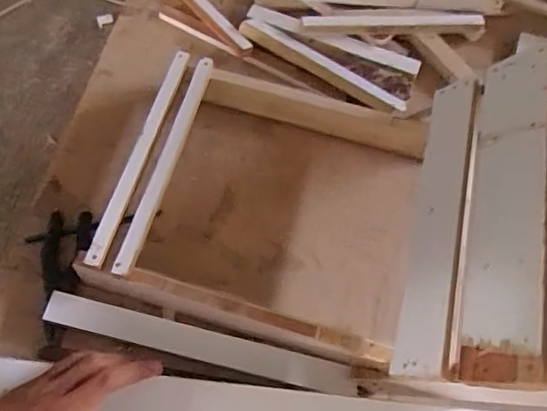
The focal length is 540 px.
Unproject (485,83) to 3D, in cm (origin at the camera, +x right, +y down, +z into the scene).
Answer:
(22.4, -12.9, 58.4)

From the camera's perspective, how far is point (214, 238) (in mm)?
627

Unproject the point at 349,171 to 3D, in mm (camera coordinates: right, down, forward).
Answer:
(95, -43, 681)

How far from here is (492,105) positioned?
0.558 meters

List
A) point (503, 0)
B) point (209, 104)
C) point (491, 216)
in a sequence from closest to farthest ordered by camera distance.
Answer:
point (491, 216), point (209, 104), point (503, 0)

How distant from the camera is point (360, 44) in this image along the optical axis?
75.8 cm

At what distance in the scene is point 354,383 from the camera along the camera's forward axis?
1.771ft

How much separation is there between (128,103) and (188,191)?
0.502 feet

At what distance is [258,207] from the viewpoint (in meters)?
0.654

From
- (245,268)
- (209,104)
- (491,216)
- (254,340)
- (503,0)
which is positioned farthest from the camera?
(503,0)

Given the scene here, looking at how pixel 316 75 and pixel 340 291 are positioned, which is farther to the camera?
pixel 316 75

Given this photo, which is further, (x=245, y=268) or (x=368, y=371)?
(x=245, y=268)

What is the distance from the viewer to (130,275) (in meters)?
0.538

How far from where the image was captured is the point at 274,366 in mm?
546

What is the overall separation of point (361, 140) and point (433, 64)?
0.186m

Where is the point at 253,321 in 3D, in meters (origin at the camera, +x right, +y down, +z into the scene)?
(-0.020, 0.115, 0.534)

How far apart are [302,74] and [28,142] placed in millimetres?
1138

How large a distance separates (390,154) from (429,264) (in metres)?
0.158

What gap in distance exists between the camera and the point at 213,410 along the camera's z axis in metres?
0.486

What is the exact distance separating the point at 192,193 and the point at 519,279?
14.65 inches

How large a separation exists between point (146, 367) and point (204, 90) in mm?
347

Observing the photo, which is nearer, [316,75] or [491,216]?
[491,216]

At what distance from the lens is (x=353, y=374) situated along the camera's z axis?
53.8 cm
